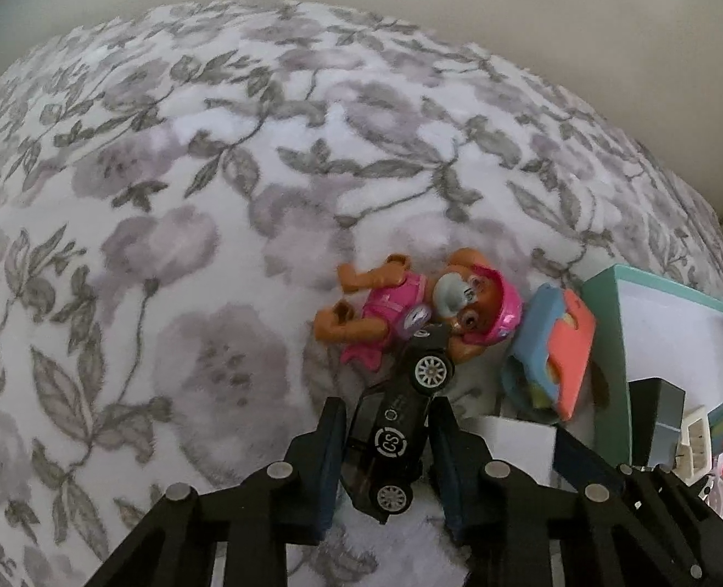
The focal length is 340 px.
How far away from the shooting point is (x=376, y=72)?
0.729ft

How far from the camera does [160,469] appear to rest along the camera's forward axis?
0.11 m

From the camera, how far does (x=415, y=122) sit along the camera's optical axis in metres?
0.20

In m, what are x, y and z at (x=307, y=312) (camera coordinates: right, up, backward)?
(-0.023, -0.008, -0.144)

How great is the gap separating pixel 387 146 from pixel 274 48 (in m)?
0.15

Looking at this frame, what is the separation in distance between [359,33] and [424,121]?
14.7cm

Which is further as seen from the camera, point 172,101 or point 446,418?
point 172,101

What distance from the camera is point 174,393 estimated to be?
4.77 inches

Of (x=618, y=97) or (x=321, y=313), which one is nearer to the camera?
(x=321, y=313)

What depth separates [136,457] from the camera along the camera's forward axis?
0.352ft

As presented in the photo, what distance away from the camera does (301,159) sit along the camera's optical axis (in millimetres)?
175

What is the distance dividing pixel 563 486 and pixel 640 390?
71 mm

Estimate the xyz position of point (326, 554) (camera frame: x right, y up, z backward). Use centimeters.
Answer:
(-1.6, -10.5, -10.6)

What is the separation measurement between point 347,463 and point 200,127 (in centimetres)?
19.4

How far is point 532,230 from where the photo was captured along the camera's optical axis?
184 millimetres

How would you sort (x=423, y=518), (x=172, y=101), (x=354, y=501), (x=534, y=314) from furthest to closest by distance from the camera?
1. (x=172, y=101)
2. (x=534, y=314)
3. (x=423, y=518)
4. (x=354, y=501)

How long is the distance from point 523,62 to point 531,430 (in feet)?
1.36

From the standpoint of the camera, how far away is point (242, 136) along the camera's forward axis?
0.18 m

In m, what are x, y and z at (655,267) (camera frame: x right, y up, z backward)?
(0.248, 0.029, -0.206)

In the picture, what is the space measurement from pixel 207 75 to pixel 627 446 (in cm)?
35.5

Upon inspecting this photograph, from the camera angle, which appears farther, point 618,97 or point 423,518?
point 618,97

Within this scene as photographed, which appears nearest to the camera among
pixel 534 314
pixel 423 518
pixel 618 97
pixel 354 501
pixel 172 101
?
pixel 354 501

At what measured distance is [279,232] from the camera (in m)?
0.16
